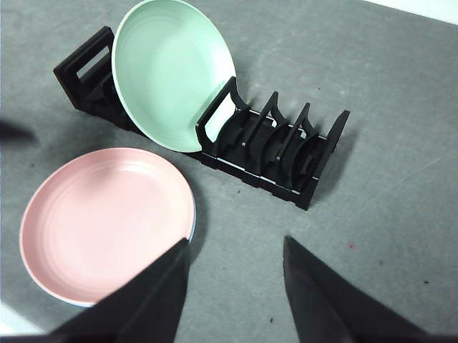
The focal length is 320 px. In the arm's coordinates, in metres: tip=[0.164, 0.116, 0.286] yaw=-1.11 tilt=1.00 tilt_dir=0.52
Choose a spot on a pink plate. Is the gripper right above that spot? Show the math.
Pink plate: pixel (104, 221)
Going straight down, the gripper lands: below the picture
Offset right in the picture ~ -0.186 m
Offset up in the picture ~ 0.139 m
Picture right, in the arm's axes = (cos(yaw), sin(yaw)) = (cos(-1.11), sin(-1.11)) = (0.445, -0.896)
Picture up, in the arm's axes = (-sin(yaw), cos(yaw)) = (0.896, 0.445)
Move = offset right * picture right + offset up * picture up = -0.186 * (0.445, -0.896) + 0.139 * (0.896, 0.445) = (0.042, 0.229) m
Goal = tip + move = (0.164, 0.116) + (0.042, 0.229) = (0.206, 0.345) m
Distance to move = sqrt(0.042**2 + 0.229**2) = 0.233 m
Lined up (within 0.02 m)? 0.233 >= 0.02, so no
